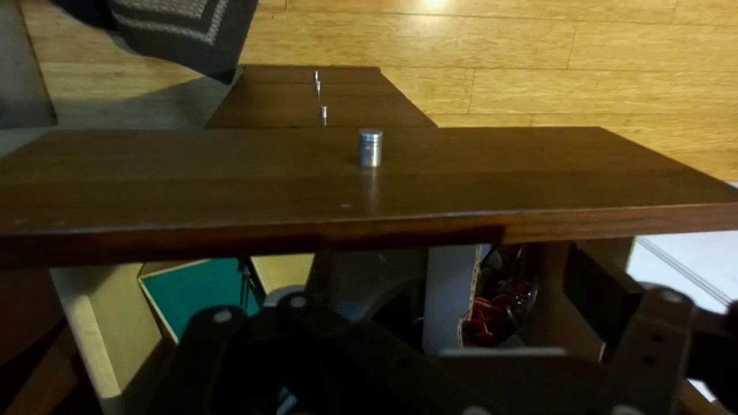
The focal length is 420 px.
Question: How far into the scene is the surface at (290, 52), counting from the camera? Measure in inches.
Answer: The surface at (290, 52) sits about 43.9 inches away.

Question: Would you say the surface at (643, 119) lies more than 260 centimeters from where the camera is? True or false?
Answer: False

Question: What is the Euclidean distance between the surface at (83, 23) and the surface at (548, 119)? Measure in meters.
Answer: Just about 1.282 meters.

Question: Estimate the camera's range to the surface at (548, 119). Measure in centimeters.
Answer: It's about 129.8 centimeters away.

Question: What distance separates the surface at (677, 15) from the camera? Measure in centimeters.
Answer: About 121.7 centimeters from the camera.

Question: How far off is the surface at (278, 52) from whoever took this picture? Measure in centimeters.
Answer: 111.3 centimeters or so.

